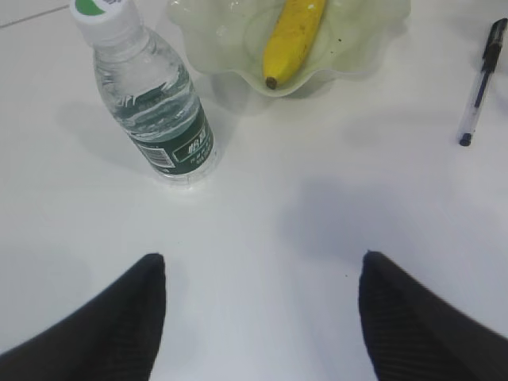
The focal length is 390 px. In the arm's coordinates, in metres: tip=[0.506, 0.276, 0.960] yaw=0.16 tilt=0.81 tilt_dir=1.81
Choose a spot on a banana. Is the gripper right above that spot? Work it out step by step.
Banana: pixel (294, 36)
Going straight down, the gripper lands at: (279, 328)
Error right in the picture ≈ 0.020 m
Error up in the picture ≈ 0.248 m
Picture right, in the arm's axes = (cos(yaw), sin(yaw)) = (cos(0.16), sin(0.16)) = (0.987, 0.159)
Picture up, in the arm's axes = (-sin(yaw), cos(yaw)) = (-0.159, 0.987)
Move = error right × picture right + error up × picture up = 0.020 × (0.987, 0.159) + 0.248 × (-0.159, 0.987) = (-0.020, 0.248) m
New position = tip + move = (0.506, 0.276) + (-0.020, 0.248) = (0.486, 0.524) m
Length of the move = √((-0.020)² + 0.248²) = 0.249 m
Lined up (within 0.02 m)? 0.249 ≥ 0.02, so no
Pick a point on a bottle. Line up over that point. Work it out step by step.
Bottle: pixel (155, 103)
Going straight down, the gripper lands at: (279, 328)
Error right in the picture ≈ -0.072 m
Error up in the picture ≈ 0.124 m
Picture right, in the arm's axes = (cos(yaw), sin(yaw)) = (cos(0.16), sin(0.16)) = (0.987, 0.159)
Picture up, in the arm's axes = (-sin(yaw), cos(yaw)) = (-0.159, 0.987)
Move = error right × picture right + error up × picture up = -0.072 × (0.987, 0.159) + 0.124 × (-0.159, 0.987) = (-0.091, 0.111) m
New position = tip + move = (0.506, 0.276) + (-0.091, 0.111) = (0.415, 0.387) m
Length of the move = √((-0.091)² + 0.111²) = 0.144 m
Already lined up (within 0.02 m)? 0.144 ≥ 0.02, so no
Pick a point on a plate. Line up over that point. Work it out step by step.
Plate: pixel (357, 44)
Going straight down, the gripper lands at: (279, 328)
Error right in the picture ≈ 0.082 m
Error up in the picture ≈ 0.258 m
Picture right, in the arm's axes = (cos(yaw), sin(yaw)) = (cos(0.16), sin(0.16)) = (0.987, 0.159)
Picture up, in the arm's axes = (-sin(yaw), cos(yaw)) = (-0.159, 0.987)
Move = error right × picture right + error up × picture up = 0.082 × (0.987, 0.159) + 0.258 × (-0.159, 0.987) = (0.040, 0.268) m
New position = tip + move = (0.506, 0.276) + (0.040, 0.268) = (0.546, 0.544) m
Length of the move = √(0.040² + 0.268²) = 0.271 m
Already lined up (within 0.02 m)? 0.271 ≥ 0.02, so no
